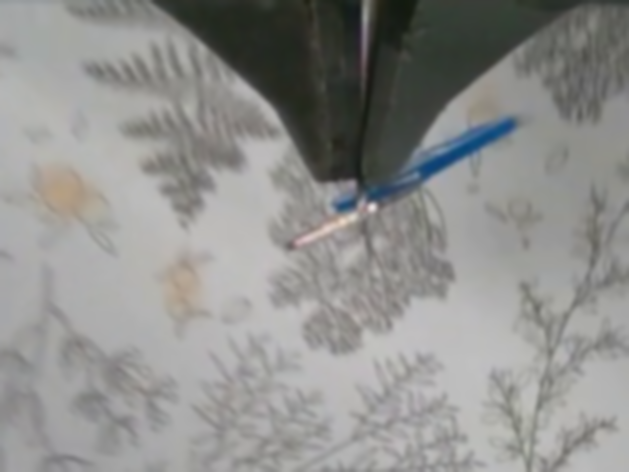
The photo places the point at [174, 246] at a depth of 263 mm.
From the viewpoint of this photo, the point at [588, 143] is 250 mm away.
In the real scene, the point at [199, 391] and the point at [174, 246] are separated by 43 mm, point to point.
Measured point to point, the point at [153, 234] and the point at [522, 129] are 109 mm apart.
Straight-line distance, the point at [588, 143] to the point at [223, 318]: 114 mm.
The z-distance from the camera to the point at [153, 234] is 264 mm.
